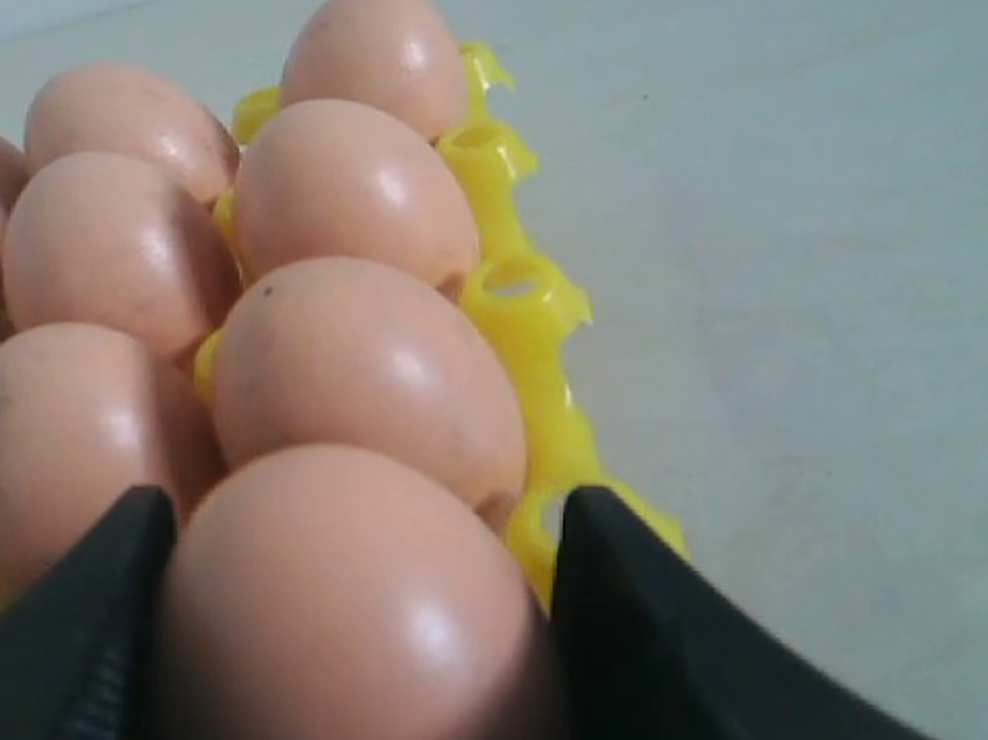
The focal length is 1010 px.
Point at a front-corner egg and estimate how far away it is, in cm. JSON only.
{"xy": [361, 646], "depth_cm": 8.7}
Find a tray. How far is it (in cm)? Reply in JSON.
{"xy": [514, 281], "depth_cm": 15.9}
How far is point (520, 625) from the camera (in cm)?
9.7
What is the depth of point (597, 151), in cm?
25.3
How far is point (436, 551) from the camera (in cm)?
9.4
